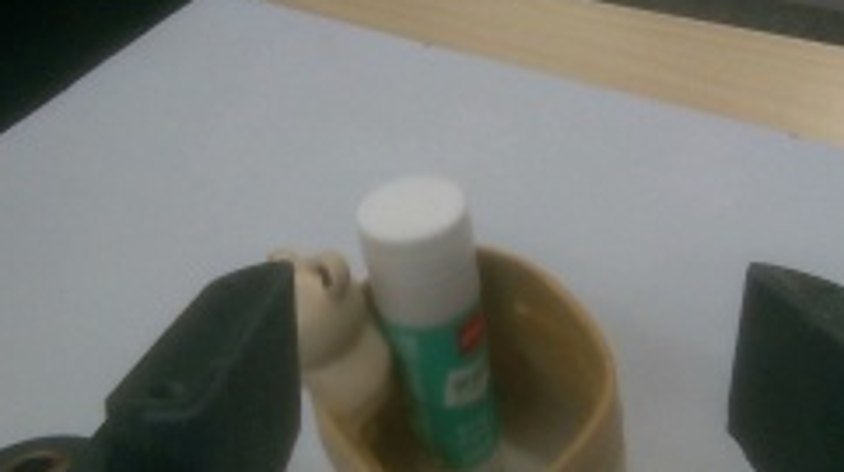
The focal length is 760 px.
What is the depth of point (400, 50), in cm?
42.2
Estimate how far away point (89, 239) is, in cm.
36.2
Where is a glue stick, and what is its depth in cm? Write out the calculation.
Pixel: (414, 211)
Edge pixels: (393, 348), (486, 330)
Size in the image = sqrt((486 - 393)^2 + (348 - 330)^2) = 95 px
Physical size: about 2.3 cm
Distance = focal length * physical size / size in the image = 760 * 2.3 / 95 = 18.4 cm
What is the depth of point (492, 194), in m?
0.33
